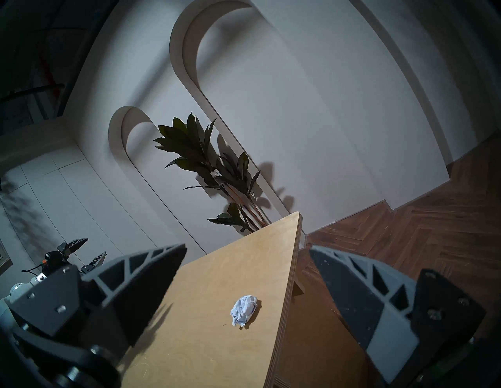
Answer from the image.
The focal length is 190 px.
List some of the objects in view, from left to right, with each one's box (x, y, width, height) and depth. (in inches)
1. green potted plant: [154, 113, 115, 120]; 54.5 in
2. crumpled white paper ball: [230, 295, 27, 32]; 12.0 in

